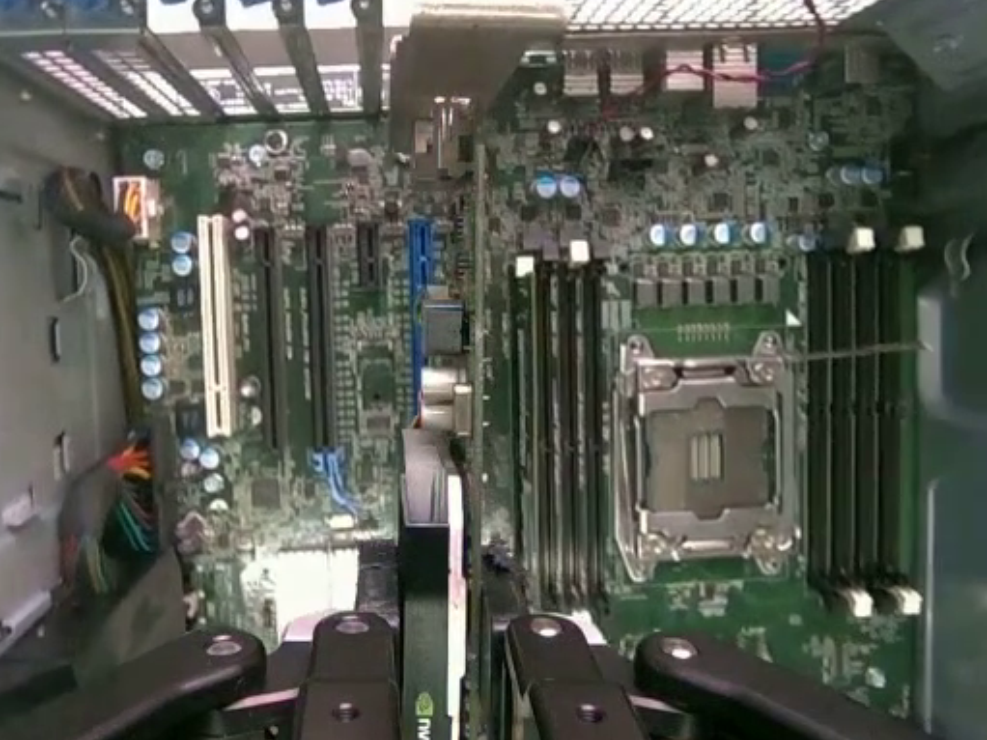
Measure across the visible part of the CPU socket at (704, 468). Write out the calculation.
Physical size ≈ 8.3 cm
Endpoints: (701, 358), (707, 557)
Size in the image = sqrt((707 - 701)^2 + (557 - 358)^2) = 199 px
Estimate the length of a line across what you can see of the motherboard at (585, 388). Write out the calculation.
Physical size ≈ 31.7 cm
Endpoints: (143, 388), (912, 388)
Size in the image = 912 - 143 = 769 px
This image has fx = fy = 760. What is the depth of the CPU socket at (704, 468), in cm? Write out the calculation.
Depth = focal length * physical size / size in the image = 760 * 8.3 / 199 = 31.7 cm
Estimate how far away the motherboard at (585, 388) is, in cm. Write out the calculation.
Depth = focal length * physical size / size in the image = 760 * 31.7 / 769 = 31.3 cm
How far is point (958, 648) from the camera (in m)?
0.301
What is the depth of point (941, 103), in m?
0.293
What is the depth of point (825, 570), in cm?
31.9
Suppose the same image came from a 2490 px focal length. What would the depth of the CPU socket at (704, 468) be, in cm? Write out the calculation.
Depth = focal length * physical size / size in the image = 2490 * 8.3 / 199 = 103.9 cm
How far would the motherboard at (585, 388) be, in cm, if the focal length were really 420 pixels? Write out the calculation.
Depth = focal length * physical size / size in the image = 420 * 31.7 / 769 = 17.3 cm
